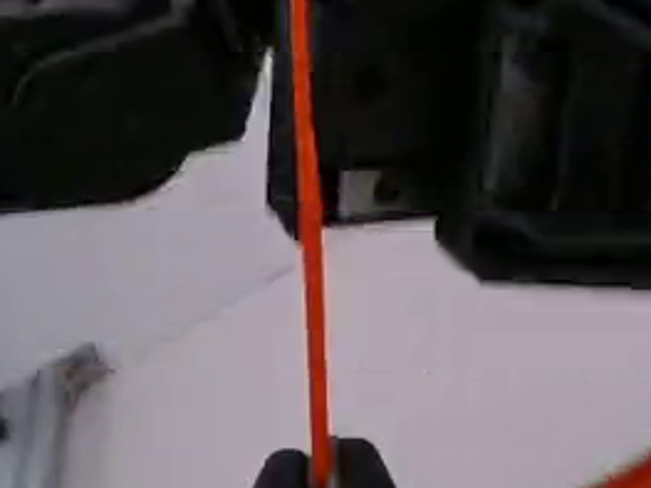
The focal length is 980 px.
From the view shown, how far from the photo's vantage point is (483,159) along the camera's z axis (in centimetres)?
16.3

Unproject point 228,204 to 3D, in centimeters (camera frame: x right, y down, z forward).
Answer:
(-9.1, -3.9, 91.6)

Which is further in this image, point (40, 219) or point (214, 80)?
point (40, 219)

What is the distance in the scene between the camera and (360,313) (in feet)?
2.728

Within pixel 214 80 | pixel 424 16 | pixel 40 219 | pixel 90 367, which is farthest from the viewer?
pixel 90 367

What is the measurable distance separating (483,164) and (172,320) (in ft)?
2.668

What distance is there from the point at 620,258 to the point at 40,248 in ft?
2.670

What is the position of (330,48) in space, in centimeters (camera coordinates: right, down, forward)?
(0.1, -3.3, 16.3)

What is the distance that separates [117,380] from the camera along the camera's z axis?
3.092 ft

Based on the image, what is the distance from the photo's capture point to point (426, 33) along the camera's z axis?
6.47 inches

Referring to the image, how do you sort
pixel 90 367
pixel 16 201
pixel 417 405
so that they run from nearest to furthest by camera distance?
1. pixel 16 201
2. pixel 417 405
3. pixel 90 367

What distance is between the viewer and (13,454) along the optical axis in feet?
2.777

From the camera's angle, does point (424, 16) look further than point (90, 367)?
No

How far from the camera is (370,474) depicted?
0.280ft

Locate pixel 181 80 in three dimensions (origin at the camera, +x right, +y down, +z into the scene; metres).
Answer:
(-0.036, -0.041, 0.238)

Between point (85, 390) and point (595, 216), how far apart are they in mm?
848

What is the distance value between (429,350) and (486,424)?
0.103 metres

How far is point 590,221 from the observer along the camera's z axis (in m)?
0.158

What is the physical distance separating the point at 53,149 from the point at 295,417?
537 millimetres

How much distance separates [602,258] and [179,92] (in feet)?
0.410

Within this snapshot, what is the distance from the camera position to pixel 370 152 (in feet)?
0.577

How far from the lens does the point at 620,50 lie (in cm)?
15.1

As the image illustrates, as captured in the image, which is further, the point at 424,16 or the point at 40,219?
the point at 40,219
